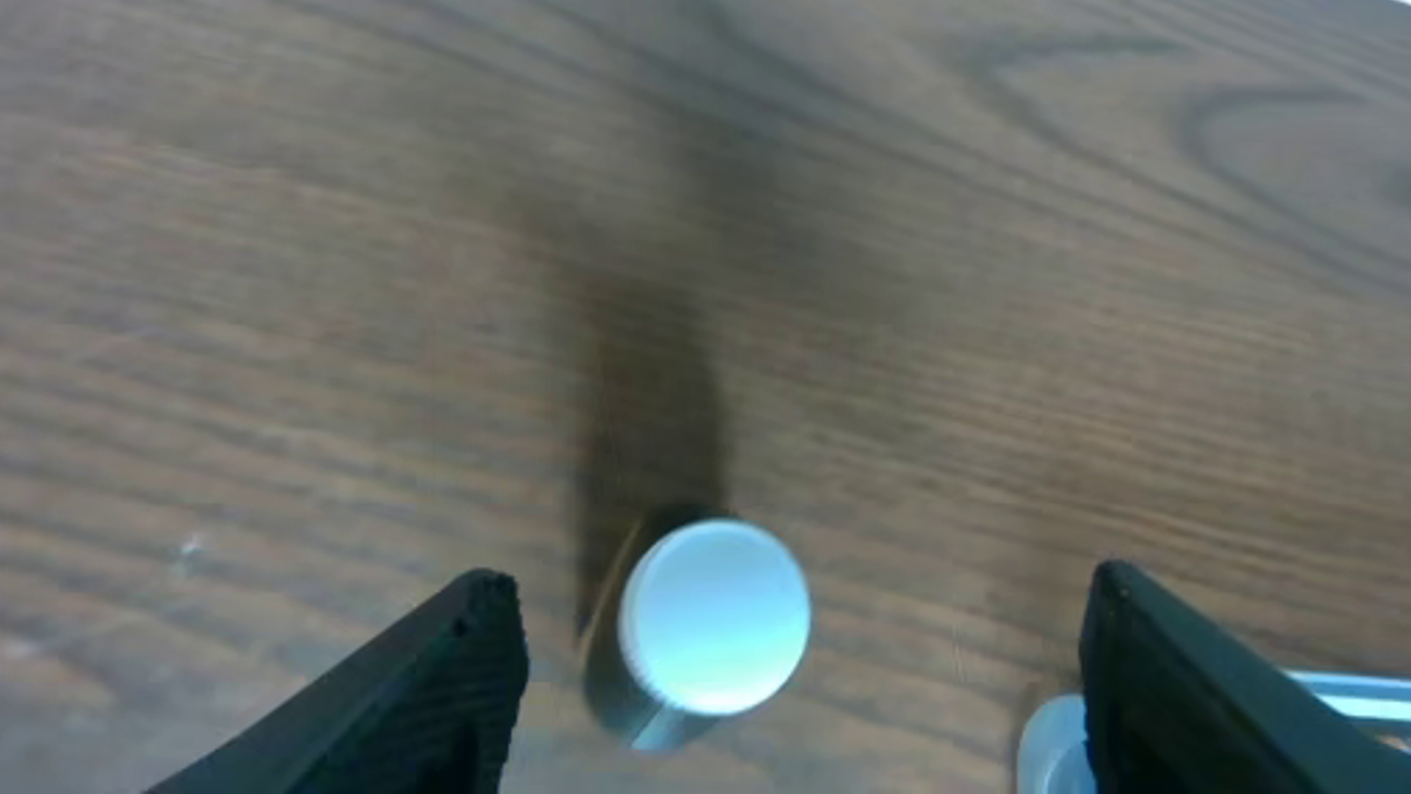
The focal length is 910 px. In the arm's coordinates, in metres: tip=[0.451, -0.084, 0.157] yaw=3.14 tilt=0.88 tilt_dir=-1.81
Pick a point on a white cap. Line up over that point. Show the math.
White cap: pixel (713, 608)
Spot straight below the gripper: (682, 629)
Error right in the image ~ 0.004 m
Error up in the image ~ 0.003 m
Image right, in the arm's axes = (cos(yaw), sin(yaw)) = (cos(3.14), sin(3.14)) = (-1.000, 0.002)
Image up, in the arm's axes = (-sin(yaw), cos(yaw)) = (-0.002, -1.000)
Move = error right * image right + error up * image up = 0.004 * (-1.000, 0.002) + 0.003 * (-0.002, -1.000) = (-0.004, -0.003) m
Goal = tip + move = (0.451, -0.084) + (-0.004, -0.003) = (0.447, -0.087) m
Distance to move = sqrt((-0.004)**2 + (-0.003)**2) = 0.005 m
Lined up already (within 0.02 m)? 0.005 < 0.02, so yes
